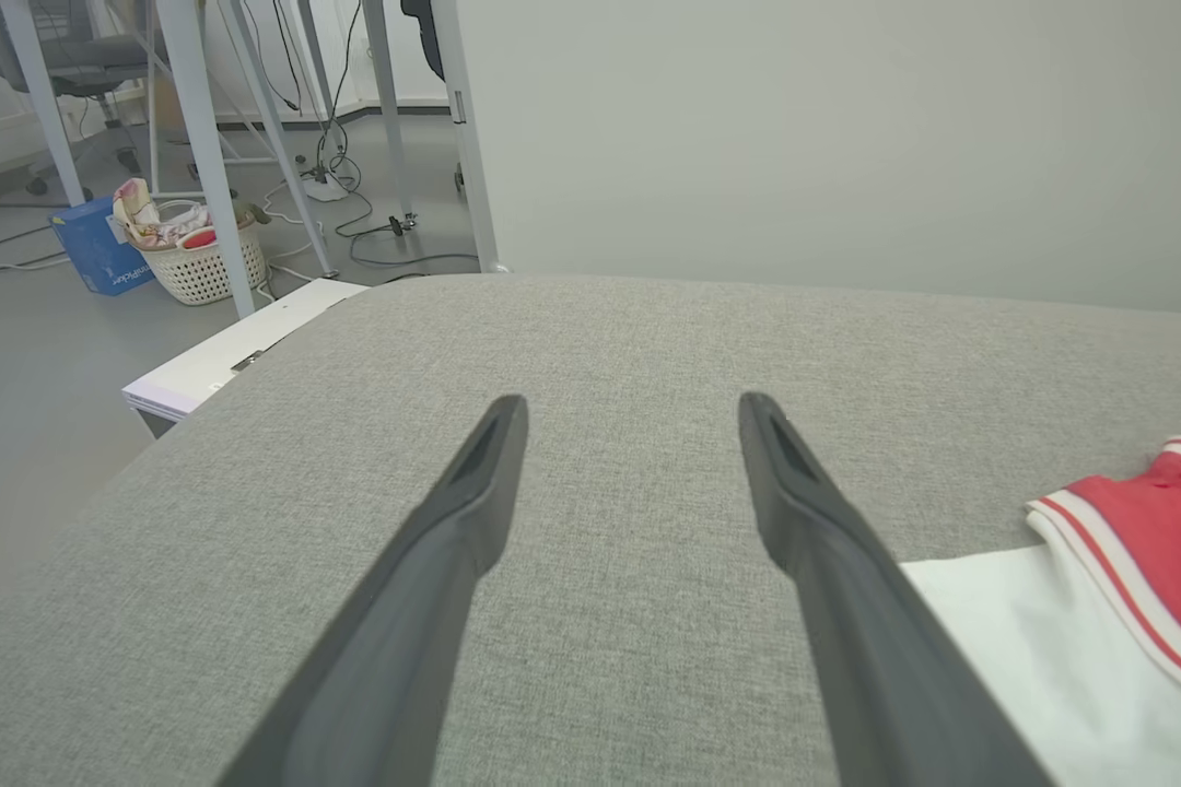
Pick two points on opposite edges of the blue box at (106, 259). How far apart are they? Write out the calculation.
True span ≈ 20.9 cm
Endpoints: (78, 205), (124, 291)
Span in pixels = √((124 − 78)² + (291 − 205)²) = 98 px
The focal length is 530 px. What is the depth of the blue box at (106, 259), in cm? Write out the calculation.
Depth = focal length × true span ÷ span in pixels = 530 × 20.9 ÷ 98 = 113.0 cm
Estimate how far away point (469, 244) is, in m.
1.461
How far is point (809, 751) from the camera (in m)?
0.154
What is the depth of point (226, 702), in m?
0.173
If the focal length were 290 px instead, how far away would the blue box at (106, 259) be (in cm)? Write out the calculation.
Depth = focal length × true span ÷ span in pixels = 290 × 20.9 ÷ 98 = 61.8 cm
